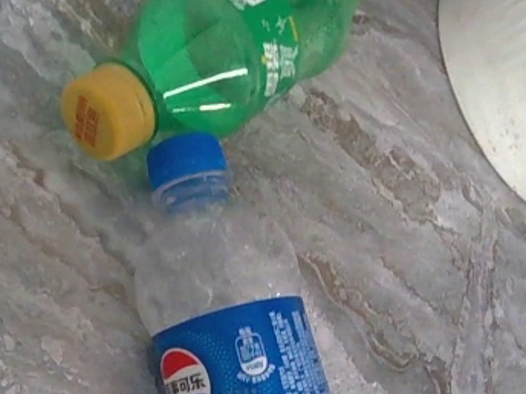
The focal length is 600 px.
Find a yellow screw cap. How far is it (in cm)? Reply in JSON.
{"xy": [106, 104], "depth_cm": 19.7}
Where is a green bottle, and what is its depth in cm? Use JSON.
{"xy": [217, 46], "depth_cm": 21.7}
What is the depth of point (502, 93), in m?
0.41
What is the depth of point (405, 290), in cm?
34.0
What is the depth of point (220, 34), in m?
0.22
